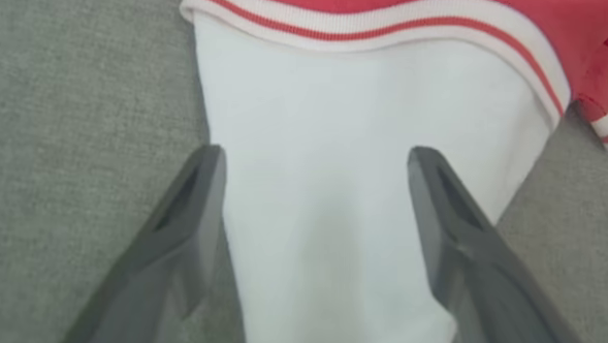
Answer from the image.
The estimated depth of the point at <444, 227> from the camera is 86 millimeters.
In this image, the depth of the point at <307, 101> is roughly 156 millimeters.
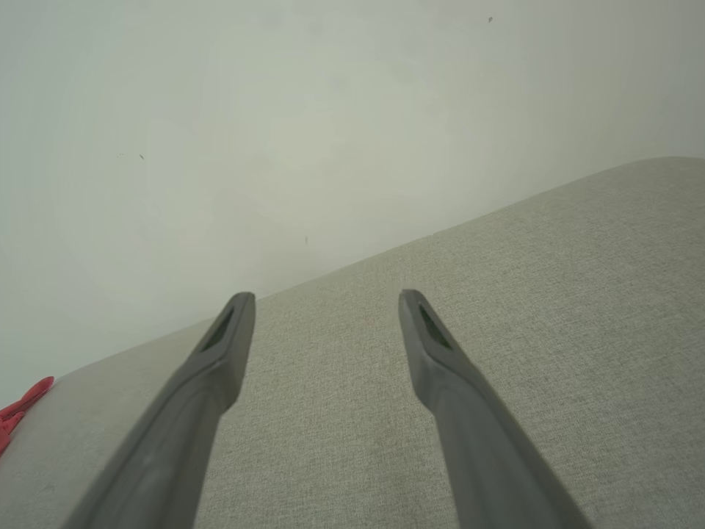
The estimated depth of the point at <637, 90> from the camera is 563 millimeters.
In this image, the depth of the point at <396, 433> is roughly 225 millimeters.
